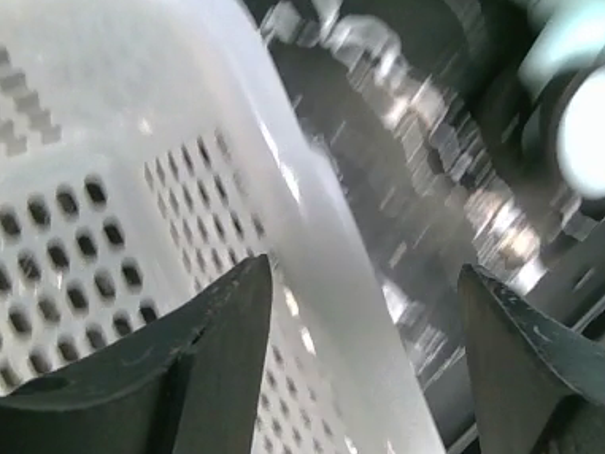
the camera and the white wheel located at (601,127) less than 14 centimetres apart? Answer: nope
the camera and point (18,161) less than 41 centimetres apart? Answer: yep
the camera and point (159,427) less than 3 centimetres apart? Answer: nope
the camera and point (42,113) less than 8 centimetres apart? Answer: nope
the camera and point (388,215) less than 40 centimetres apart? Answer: yep
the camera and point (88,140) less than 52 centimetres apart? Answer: yep
